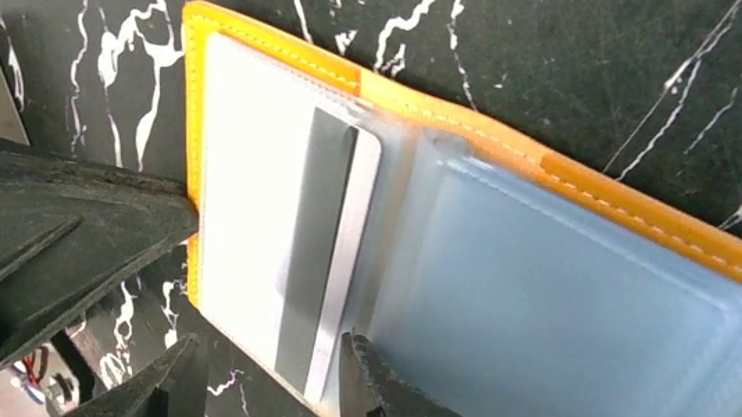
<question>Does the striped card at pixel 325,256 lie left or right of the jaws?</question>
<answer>Right</answer>
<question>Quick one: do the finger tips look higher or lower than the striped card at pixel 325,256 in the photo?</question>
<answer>Lower</answer>
